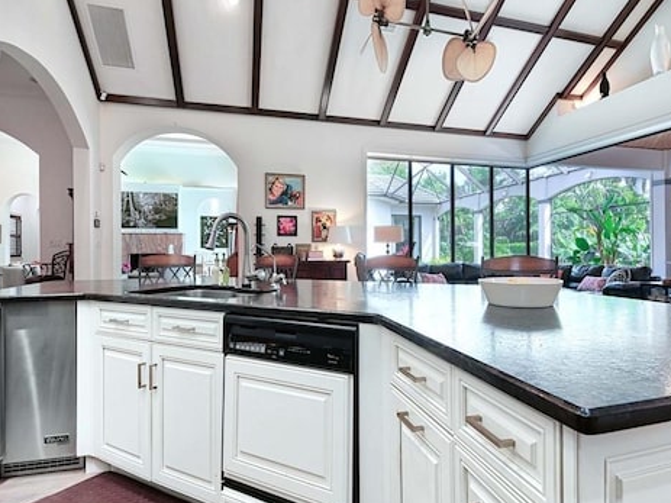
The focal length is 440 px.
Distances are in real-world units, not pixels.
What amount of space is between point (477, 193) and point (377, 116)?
7.71 feet

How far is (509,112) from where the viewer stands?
7.02m

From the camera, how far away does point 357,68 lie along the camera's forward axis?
6070 mm

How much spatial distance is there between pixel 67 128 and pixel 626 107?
688cm

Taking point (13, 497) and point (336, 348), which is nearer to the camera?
point (336, 348)

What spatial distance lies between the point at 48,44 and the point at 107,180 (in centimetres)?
198

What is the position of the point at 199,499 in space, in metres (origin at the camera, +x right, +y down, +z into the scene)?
(-0.54, 1.00, 1.85)

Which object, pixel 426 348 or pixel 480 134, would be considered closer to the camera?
pixel 426 348

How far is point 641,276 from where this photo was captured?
20.9ft

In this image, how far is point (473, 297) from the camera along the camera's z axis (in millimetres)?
1774

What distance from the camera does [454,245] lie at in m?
7.82

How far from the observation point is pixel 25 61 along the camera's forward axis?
4.14 m

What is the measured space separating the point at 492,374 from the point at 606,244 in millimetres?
8513

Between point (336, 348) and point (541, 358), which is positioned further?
point (336, 348)

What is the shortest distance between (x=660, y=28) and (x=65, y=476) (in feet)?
23.3

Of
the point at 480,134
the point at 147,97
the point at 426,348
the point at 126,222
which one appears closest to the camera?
the point at 426,348

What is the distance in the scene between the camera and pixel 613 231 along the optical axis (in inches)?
306

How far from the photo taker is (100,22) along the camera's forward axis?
5.19 meters

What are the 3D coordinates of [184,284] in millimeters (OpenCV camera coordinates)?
(-850, 189, 2603)

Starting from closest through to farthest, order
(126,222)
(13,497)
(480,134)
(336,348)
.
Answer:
(336,348) → (13,497) → (480,134) → (126,222)

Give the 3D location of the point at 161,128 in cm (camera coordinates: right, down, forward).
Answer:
(-239, -171, 634)

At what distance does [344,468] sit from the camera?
4.72 ft

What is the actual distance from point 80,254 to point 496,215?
6407 millimetres
